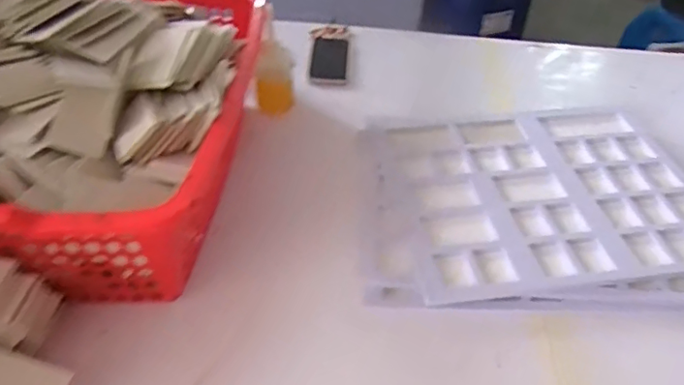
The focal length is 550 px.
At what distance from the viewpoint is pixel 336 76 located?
1.011 metres

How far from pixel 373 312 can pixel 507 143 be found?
366 millimetres

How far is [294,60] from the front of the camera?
3.357 ft

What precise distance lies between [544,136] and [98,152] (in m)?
0.624

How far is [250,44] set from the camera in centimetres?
77.8

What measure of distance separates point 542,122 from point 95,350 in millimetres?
701

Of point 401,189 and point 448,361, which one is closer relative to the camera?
point 448,361

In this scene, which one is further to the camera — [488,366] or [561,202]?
[561,202]

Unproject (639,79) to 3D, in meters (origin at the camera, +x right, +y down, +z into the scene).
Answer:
(0.570, -0.216, 1.061)

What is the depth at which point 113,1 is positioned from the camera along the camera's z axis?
639 millimetres

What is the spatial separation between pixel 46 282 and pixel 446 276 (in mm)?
428

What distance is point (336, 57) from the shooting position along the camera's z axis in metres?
1.053

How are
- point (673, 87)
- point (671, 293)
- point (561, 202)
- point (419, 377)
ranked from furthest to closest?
point (673, 87) > point (561, 202) > point (671, 293) > point (419, 377)

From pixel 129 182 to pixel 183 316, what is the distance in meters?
0.160

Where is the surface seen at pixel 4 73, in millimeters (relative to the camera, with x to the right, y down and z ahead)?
(-372, -132, 612)

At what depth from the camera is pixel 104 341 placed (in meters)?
0.595

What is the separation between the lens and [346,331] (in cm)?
61.0

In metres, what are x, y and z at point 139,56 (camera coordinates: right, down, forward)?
(-0.231, -0.155, 0.631)

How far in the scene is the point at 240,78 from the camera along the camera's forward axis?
28.07 inches

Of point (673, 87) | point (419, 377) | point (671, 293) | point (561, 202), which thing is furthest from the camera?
point (673, 87)

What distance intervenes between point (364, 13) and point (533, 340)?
1.829 meters

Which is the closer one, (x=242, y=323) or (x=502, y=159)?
(x=242, y=323)

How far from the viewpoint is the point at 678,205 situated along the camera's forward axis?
74.2cm
